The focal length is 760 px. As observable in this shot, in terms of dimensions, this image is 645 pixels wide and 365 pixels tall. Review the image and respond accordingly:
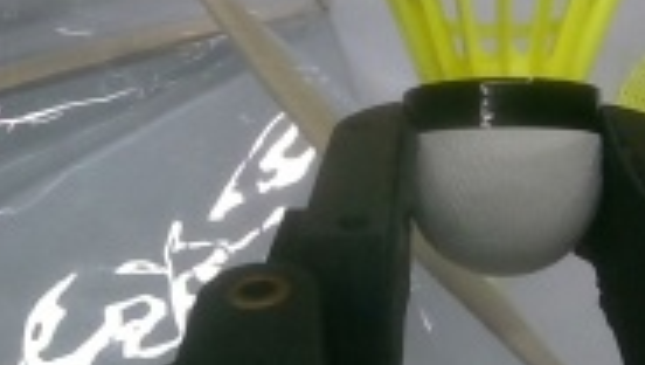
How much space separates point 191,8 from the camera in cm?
35.9

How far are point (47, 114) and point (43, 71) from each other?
0.063ft

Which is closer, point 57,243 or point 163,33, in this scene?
point 57,243

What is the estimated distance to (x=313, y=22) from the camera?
1.202 ft

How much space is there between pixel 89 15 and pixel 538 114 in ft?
0.983

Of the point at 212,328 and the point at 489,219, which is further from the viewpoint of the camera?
the point at 489,219

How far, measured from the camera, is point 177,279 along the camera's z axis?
1.087 feet

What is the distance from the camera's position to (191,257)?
13.14 inches

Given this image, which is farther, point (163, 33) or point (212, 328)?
point (163, 33)

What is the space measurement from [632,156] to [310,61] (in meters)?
0.281

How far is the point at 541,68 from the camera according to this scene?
95mm

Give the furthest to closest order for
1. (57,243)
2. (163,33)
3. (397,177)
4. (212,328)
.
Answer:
(163,33), (57,243), (397,177), (212,328)

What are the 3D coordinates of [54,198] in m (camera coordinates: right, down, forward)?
(-0.110, 0.006, 0.336)

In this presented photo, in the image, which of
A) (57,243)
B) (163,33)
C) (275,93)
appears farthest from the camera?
(163,33)

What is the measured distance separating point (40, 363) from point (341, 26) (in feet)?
0.640

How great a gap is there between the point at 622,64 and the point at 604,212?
31.6 cm

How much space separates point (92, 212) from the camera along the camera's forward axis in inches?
13.22

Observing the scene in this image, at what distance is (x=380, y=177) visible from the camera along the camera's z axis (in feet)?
0.290

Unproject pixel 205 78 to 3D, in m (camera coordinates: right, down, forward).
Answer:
(-0.052, -0.048, 0.353)

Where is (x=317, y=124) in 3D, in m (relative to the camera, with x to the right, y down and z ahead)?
(-0.001, -0.011, 0.146)

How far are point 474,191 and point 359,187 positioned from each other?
0.061 ft

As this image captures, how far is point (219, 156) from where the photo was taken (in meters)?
0.347

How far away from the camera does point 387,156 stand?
0.093 meters
